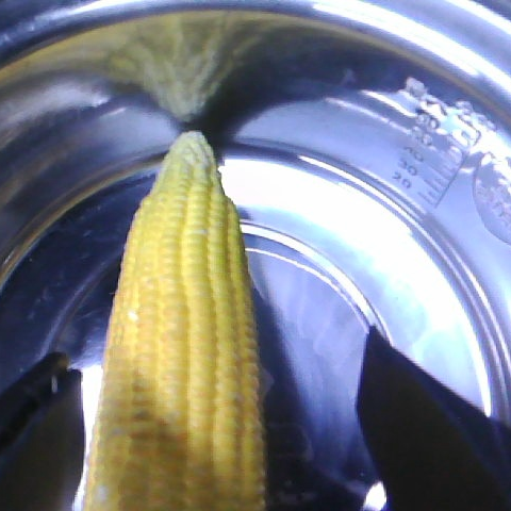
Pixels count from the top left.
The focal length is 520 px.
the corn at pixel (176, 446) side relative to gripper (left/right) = left
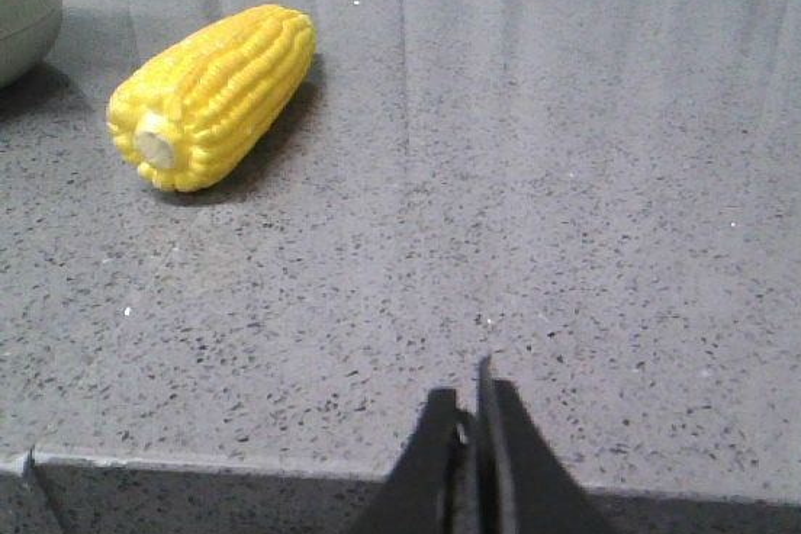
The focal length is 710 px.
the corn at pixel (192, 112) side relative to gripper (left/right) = left
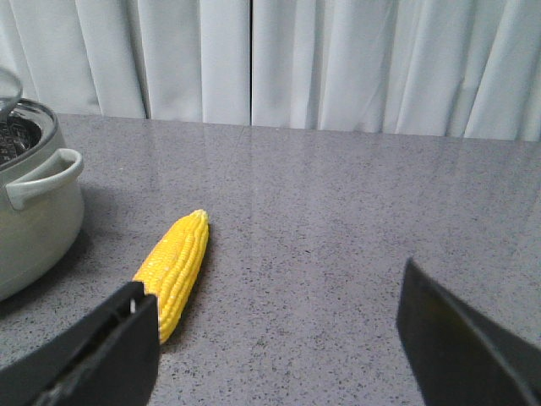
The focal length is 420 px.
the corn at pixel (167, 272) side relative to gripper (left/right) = left
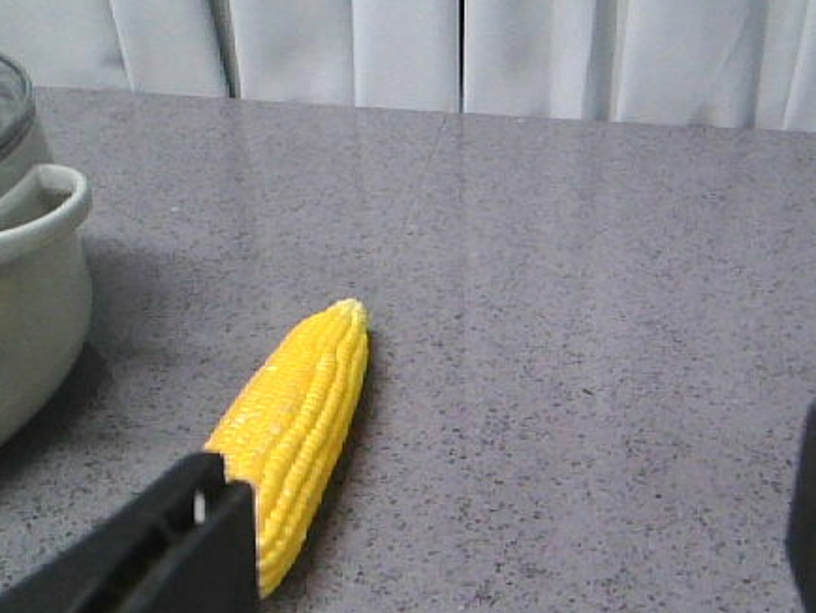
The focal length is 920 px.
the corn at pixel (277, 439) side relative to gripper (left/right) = left
